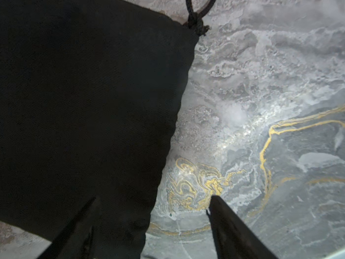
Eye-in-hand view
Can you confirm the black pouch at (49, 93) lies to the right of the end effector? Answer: No
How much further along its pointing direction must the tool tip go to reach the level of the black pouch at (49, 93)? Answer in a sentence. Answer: The remaining forward travel before the fingers are even with the black pouch at (49, 93) is 5.3 centimeters.
